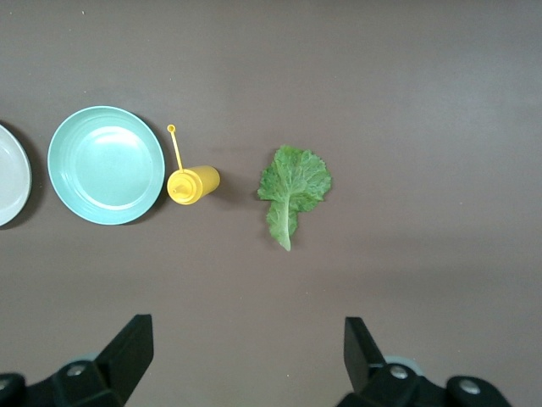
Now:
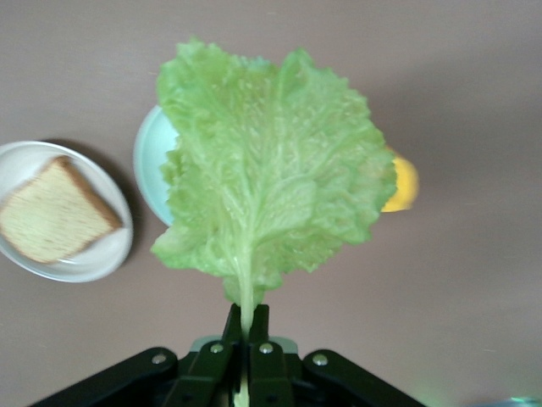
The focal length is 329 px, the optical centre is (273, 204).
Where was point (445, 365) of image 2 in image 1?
[244, 380]
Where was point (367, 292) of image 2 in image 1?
[192, 294]
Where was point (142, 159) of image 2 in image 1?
[52, 141]
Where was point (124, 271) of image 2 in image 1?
[9, 225]
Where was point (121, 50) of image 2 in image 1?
[67, 70]
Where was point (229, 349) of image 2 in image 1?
on the gripper
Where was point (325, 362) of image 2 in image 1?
on the gripper
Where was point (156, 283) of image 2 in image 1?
[31, 242]
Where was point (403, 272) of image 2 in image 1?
[222, 284]
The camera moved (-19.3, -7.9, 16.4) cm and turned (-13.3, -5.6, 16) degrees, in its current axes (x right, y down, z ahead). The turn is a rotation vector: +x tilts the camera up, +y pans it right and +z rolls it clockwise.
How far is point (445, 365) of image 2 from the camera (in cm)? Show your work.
In image 1: (244, 380)
Lens distortion: small
Without the rotation = (244, 380) rotated by (13.3, 5.6, -16) degrees = (312, 289)
Disparity in x = 312 - 445 = -133 px
Pixels from centre = 312 - 273 = 39 px
Depth = (focal length * move right - pixels from centre * move ahead) / disparity = (329 * (-19.3) - 39 * 16.4) / (-133) = (-6349.7 - 639.6) / (-133) = -6989.3 / (-133) = 52.6 cm
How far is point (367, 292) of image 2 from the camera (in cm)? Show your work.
In image 1: (192, 294)
Lens distortion: small
Without the rotation = (192, 294) rotated by (13.3, 5.6, -16) degrees = (244, 229)
Disparity in x = 244 - 367 = -123 px
Pixels from centre = 244 - 273 = -29 px
Depth = (focal length * move right - pixels from centre * move ahead) / disparity = (329 * (-19.3) - (-29) * 16.4) / (-123) = (-6349.7 - (-475.6)) / (-123) = -5874.1 / (-123) = 47.8 cm
